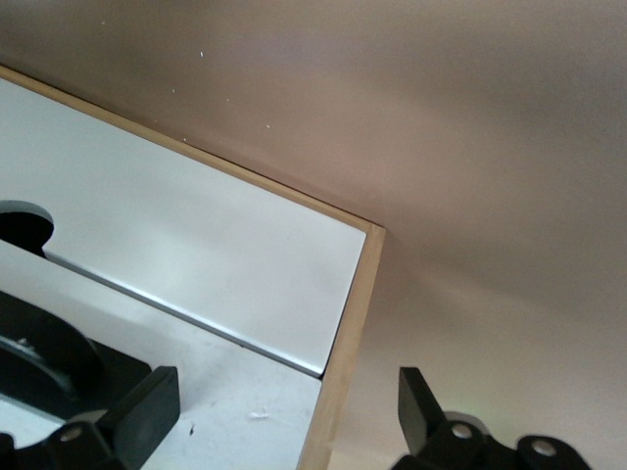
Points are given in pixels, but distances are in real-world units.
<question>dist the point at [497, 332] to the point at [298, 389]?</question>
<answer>18.3 centimeters.</answer>
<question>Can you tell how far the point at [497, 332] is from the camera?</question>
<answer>28.5 centimeters.</answer>
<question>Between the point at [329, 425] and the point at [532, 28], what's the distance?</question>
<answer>19.4 centimeters.</answer>
